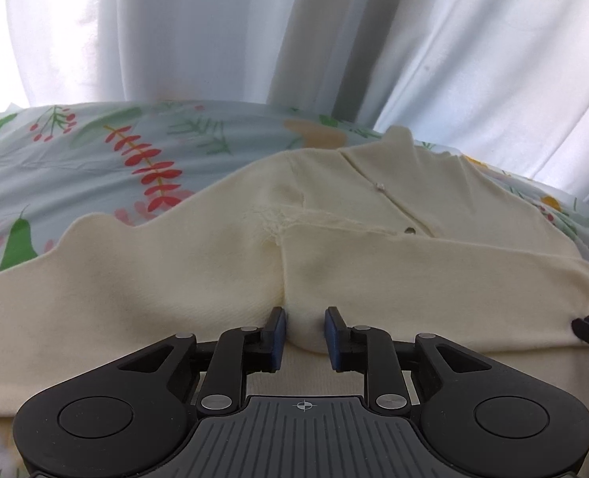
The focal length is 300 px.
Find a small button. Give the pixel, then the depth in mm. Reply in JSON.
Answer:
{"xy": [380, 187], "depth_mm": 249}

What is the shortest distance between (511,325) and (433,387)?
176 mm

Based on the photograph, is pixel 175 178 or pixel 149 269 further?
pixel 175 178

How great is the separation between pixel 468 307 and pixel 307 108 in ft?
0.913

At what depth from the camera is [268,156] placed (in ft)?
0.848

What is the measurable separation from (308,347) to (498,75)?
1.324ft

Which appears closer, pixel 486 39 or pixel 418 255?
pixel 418 255

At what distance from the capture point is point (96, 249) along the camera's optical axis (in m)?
0.151

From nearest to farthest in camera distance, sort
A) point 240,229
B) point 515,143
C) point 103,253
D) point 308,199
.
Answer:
point 103,253 < point 240,229 < point 308,199 < point 515,143

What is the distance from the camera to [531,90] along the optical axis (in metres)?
0.283

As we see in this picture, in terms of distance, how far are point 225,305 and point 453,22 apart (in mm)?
364

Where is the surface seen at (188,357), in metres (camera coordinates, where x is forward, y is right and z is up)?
(0.083, -0.033, -0.036)

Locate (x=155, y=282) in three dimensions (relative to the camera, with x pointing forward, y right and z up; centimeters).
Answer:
(15.9, -8.1, -2.5)

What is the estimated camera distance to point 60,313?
0.137 meters

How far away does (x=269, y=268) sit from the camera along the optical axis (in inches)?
6.98

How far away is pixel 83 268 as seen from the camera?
0.148 metres

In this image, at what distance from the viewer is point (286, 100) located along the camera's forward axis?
0.322 meters

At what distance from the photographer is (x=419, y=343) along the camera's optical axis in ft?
0.286
